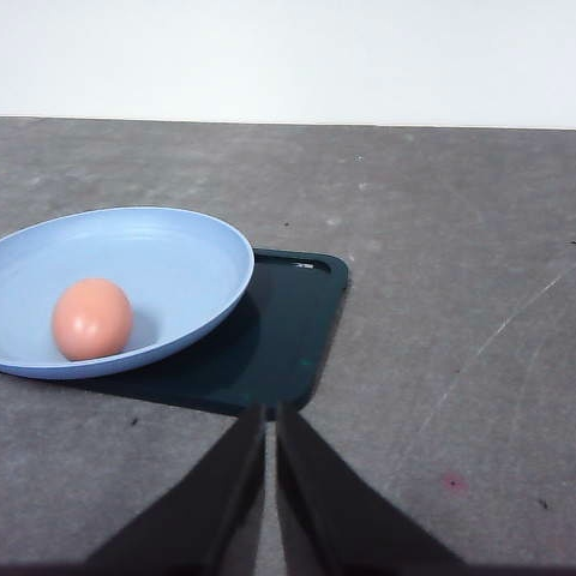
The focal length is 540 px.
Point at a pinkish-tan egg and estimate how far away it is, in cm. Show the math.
Location: (91, 323)
Opposite edges: (52, 319), (132, 319)
Apparent size = 132 − 52 = 80 px
Actual size ≈ 4.3 cm
Depth = focal length × actual size ÷ apparent size = 540 × 4.3 ÷ 80 = 29.0 cm
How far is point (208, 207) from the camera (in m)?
0.513
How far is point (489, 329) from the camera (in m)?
0.337
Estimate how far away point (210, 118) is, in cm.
74.3
